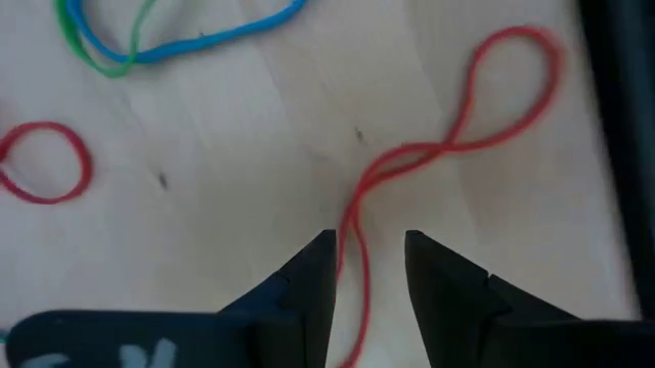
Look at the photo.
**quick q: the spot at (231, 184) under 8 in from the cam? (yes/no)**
yes

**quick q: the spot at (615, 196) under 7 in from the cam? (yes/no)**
yes

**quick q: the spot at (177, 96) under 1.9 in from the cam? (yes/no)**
no

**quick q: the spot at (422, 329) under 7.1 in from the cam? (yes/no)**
yes

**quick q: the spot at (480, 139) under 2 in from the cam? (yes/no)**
no

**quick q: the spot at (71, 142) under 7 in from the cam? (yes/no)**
yes

